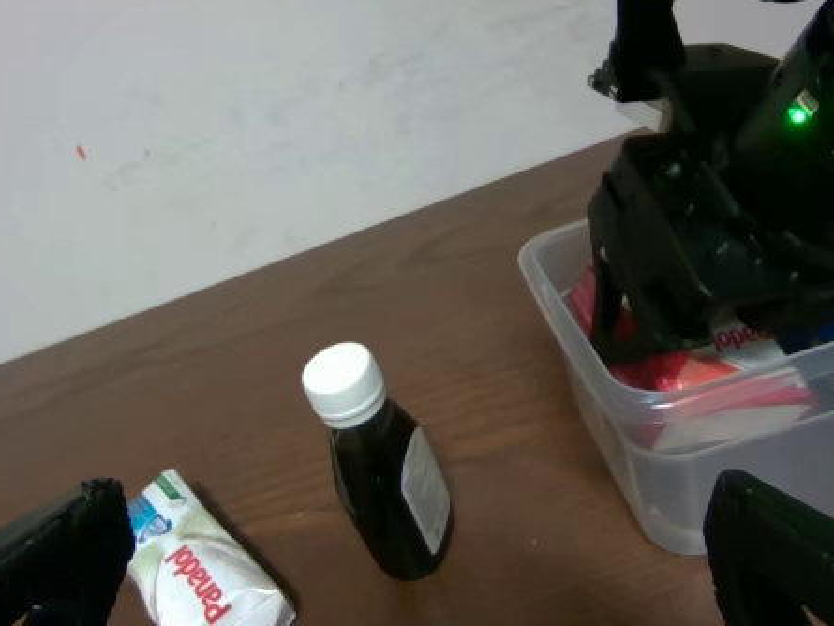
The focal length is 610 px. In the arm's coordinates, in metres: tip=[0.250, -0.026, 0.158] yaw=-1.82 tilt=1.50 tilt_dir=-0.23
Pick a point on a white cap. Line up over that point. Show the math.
White cap: at (345, 385)
Going straight down, the gripper lands: below the image
Error right in the image ~ -0.041 m
Error up in the image ~ 0.118 m
Image right, in the arm's axes = (cos(yaw), sin(yaw)) = (cos(-1.82), sin(-1.82)) = (-0.247, -0.969)
Image up, in the arm's axes = (-sin(yaw), cos(yaw)) = (0.969, -0.247)
Move = error right * image right + error up * image up = -0.041 * (-0.247, -0.969) + 0.118 * (0.969, -0.247) = (0.124, 0.011) m
Goal = tip + move = (0.250, -0.026) + (0.124, 0.011) = (0.374, -0.015) m
Length of the move = sqrt(0.124**2 + 0.011**2) = 0.124 m
Lined up before moving (within 0.02 m)? 0.124 >= 0.02, so no
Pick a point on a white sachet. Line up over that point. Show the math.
White sachet: at (203, 580)
Going straight down, the gripper lands: below the image
Error right in the image ~ -0.137 m
Error up in the image ~ 0.106 m
Image right, in the arm's axes = (cos(yaw), sin(yaw)) = (cos(-1.82), sin(-1.82)) = (-0.247, -0.969)
Image up, in the arm's axes = (-sin(yaw), cos(yaw)) = (0.969, -0.247)
Move = error right * image right + error up * image up = -0.137 * (-0.247, -0.969) + 0.106 * (0.969, -0.247) = (0.137, 0.107) m
Goal = tip + move = (0.250, -0.026) + (0.137, 0.107) = (0.387, 0.081) m
Length of the move = sqrt(0.137**2 + 0.107**2) = 0.174 m
Lined up before moving (within 0.02 m)? 0.174 >= 0.02, so no
